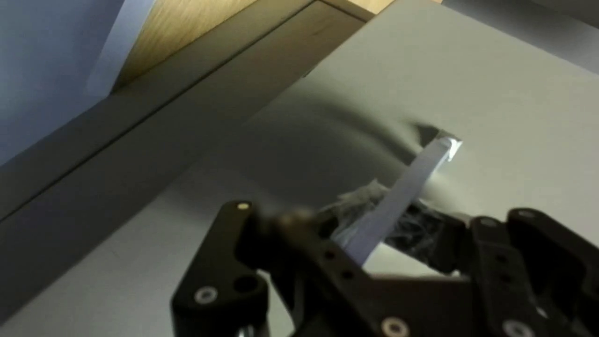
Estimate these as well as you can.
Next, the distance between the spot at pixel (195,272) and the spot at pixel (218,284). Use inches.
0.3 inches
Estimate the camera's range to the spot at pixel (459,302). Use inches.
3.4 inches
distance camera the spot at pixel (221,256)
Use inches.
4.0 inches
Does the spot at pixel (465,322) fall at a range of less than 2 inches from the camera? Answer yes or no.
no
